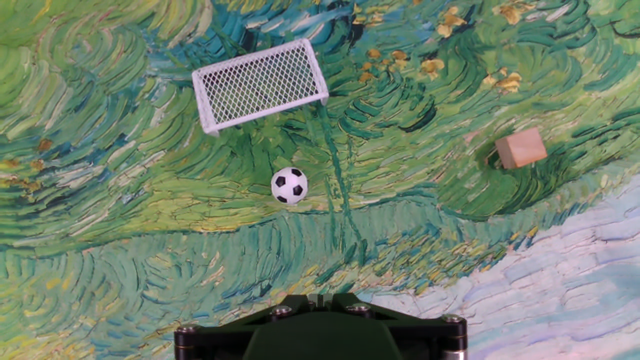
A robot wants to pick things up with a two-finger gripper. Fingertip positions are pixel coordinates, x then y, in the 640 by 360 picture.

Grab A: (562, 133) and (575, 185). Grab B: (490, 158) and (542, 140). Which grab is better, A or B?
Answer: B

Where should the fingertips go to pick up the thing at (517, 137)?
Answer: [[513, 120], [525, 173]]

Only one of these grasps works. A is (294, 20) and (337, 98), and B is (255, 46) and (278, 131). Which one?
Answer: B

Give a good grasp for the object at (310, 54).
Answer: [[249, 46], [276, 133]]

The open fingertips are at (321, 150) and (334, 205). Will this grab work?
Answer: No

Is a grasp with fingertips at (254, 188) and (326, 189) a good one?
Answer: Yes

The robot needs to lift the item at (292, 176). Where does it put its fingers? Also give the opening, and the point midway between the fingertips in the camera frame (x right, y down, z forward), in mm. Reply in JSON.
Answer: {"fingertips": [[285, 157], [296, 212]], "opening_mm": 55, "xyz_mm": [-32, -1, 440]}

